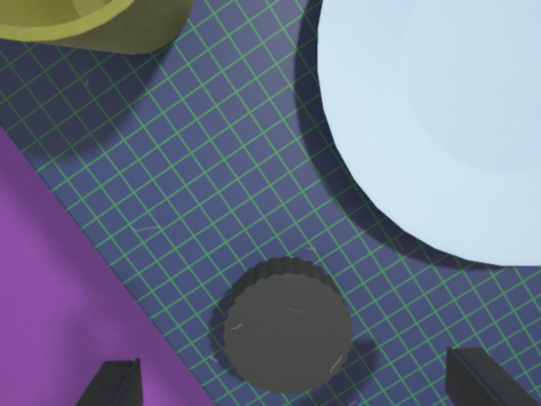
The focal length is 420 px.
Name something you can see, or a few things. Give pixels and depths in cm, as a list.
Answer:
- plate [441, 117]: 17.7 cm
- cap [286, 326]: 17.0 cm

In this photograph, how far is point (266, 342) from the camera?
6.74 inches

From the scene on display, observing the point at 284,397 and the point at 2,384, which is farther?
the point at 2,384

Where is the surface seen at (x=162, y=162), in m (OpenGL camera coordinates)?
(-0.046, 0.017, -0.182)

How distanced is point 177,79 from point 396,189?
101mm

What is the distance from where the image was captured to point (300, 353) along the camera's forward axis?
172mm

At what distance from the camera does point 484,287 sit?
0.635ft

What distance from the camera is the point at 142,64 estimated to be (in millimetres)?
175

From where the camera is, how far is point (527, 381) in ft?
0.662

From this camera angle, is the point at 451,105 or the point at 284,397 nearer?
the point at 451,105

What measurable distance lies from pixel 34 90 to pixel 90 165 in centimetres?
3.8

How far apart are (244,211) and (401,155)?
0.230ft

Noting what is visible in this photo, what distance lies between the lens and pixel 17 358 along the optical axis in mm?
916

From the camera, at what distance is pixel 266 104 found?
7.02 inches

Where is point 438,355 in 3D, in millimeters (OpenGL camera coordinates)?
(79, -72, -199)

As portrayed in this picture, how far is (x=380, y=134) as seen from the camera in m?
0.169

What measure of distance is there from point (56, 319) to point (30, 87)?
86.2 cm

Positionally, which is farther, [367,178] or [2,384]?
[2,384]
